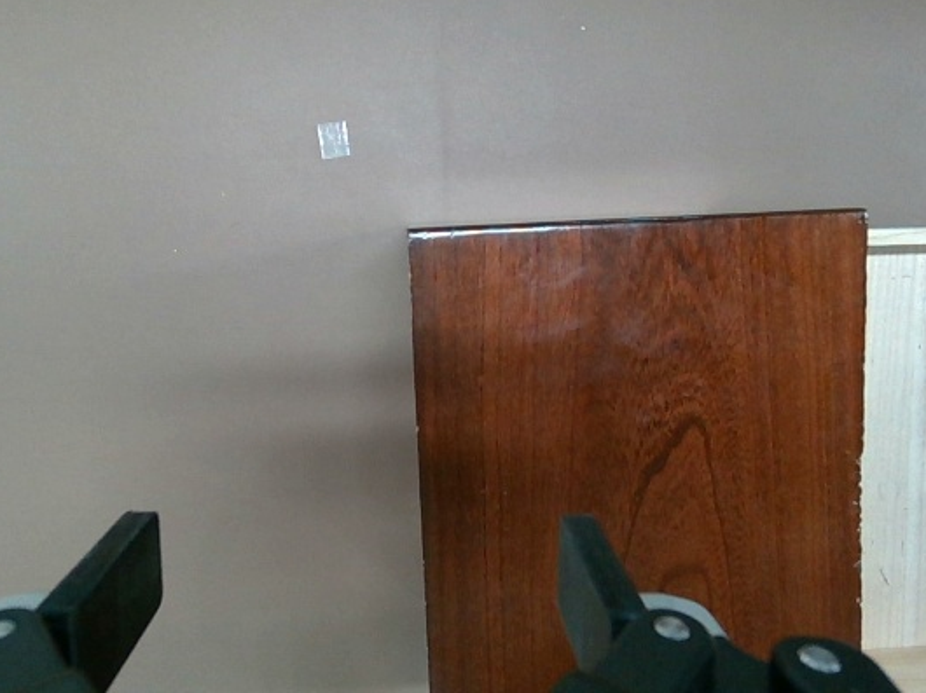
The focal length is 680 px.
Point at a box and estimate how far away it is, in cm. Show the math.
Pixel: (643, 449)
Opposite edges: (420, 461), (861, 442)
Apparent size = sqrt((861 - 420)^2 + (461 - 442)^2) = 441 px
Actual size: about 25.4 cm
Depth = focal length * actual size / apparent size = 680 * 25.4 / 441 = 39.2 cm
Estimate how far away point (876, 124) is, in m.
0.575
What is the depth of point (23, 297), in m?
0.586
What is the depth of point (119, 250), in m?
0.583
